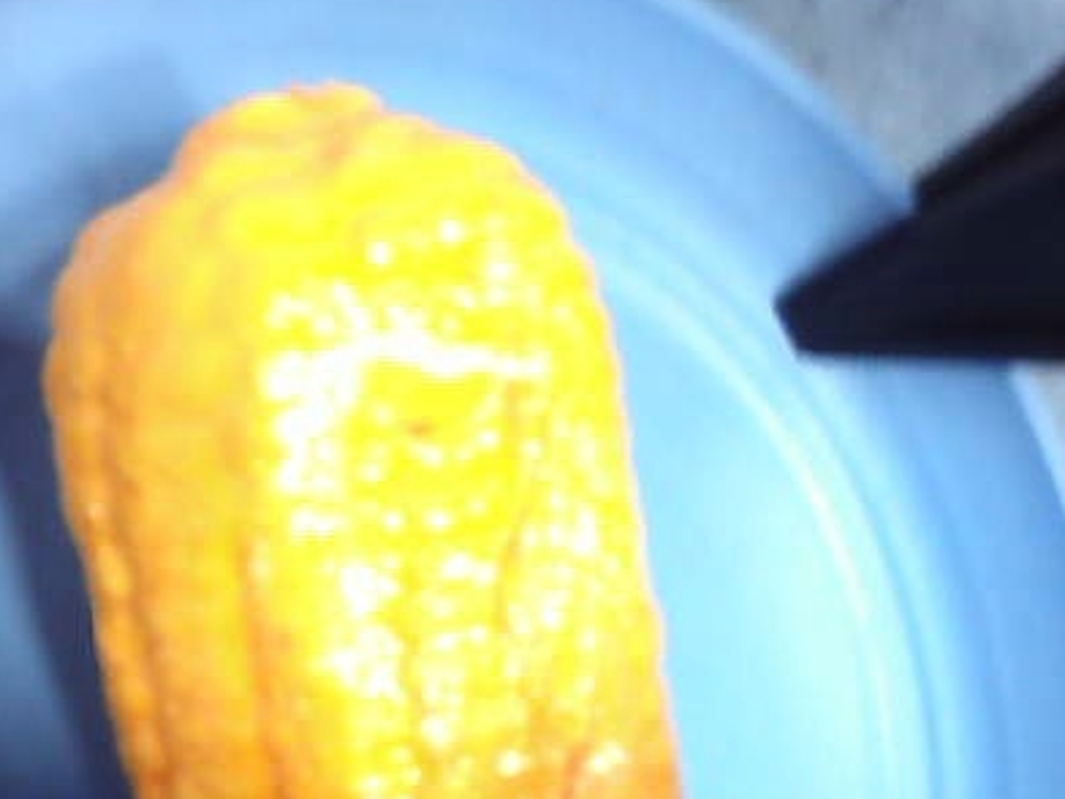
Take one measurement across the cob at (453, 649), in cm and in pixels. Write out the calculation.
True size ≈ 4.3 cm
Endpoints: (112, 701), (655, 619)
Apparent size = sqrt((655 - 112)^2 + (701 - 619)^2) = 549 px
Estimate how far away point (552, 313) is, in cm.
9.1
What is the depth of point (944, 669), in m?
0.203
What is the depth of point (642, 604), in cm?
9.9
